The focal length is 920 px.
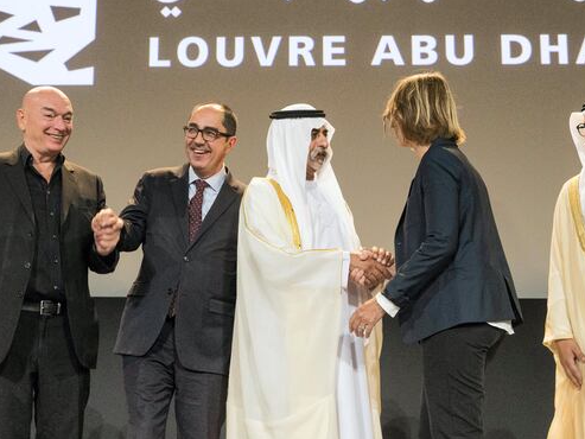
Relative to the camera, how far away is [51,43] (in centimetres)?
469

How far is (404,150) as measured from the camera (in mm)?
4585

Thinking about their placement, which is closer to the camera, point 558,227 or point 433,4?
point 558,227

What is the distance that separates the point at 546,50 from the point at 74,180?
8.20 feet

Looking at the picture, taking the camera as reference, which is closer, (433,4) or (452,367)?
(452,367)

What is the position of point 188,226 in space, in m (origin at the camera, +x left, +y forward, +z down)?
(0.40, 3.50, 0.02)

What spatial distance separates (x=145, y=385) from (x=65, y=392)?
0.28 meters

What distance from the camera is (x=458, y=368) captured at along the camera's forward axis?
3006 mm

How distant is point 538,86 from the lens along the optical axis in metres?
4.64

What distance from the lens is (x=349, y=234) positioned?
11.2ft

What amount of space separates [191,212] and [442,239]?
100 centimetres

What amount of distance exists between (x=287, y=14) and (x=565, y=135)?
1518 mm

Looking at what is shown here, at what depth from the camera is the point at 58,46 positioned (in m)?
4.69

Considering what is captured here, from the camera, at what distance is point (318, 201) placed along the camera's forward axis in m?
3.40

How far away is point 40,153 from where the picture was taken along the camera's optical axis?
3.49m

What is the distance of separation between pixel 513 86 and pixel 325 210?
5.62 feet

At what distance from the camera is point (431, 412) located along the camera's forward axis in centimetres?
305

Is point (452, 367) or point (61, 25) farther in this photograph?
point (61, 25)

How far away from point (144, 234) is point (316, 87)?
4.90 feet

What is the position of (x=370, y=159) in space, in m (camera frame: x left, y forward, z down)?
(-0.39, 4.59, -0.30)

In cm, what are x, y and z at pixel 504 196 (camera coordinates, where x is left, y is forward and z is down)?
(-104, 455, -11)
